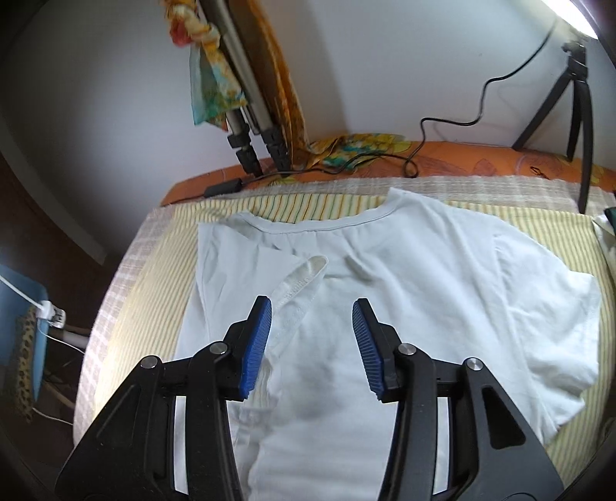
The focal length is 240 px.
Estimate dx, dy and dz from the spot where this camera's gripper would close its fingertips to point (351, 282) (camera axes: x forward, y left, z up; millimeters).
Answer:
(55, -32, 5)

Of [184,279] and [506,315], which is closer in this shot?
[506,315]

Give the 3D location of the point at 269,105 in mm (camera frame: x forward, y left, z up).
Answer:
(242, 47, 161)

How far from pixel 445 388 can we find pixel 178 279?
0.285 m

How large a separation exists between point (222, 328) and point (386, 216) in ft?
0.594

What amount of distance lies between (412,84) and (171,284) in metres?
0.387

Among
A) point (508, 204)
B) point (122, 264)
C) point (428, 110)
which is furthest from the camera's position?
point (122, 264)

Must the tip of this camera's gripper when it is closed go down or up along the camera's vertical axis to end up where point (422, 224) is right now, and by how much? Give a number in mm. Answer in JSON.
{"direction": "up", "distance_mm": 52}

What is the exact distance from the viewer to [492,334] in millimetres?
119

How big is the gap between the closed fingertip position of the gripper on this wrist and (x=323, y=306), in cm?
5.2

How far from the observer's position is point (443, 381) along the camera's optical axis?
0.061 metres

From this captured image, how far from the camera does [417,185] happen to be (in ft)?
0.752

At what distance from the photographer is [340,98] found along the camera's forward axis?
0.857 ft

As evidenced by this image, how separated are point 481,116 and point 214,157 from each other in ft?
1.382

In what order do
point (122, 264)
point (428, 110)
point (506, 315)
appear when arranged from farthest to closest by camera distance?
point (122, 264)
point (428, 110)
point (506, 315)

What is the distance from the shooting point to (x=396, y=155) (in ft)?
0.882

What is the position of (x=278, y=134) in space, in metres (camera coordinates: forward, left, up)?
(0.262, 0.037, 0.131)

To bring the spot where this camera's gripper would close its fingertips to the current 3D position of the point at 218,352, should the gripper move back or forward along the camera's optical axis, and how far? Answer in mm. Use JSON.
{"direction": "back", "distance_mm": 56}

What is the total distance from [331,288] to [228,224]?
0.150 meters

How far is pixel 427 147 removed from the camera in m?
0.267

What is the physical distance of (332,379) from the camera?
0.142 meters

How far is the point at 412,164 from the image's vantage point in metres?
0.252

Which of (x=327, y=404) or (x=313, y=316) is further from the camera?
(x=313, y=316)

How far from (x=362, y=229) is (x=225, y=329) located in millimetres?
152

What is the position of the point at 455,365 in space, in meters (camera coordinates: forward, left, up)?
(0.068, -0.055, -0.046)

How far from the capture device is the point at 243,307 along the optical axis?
7.73 inches

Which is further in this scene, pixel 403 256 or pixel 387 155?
pixel 387 155
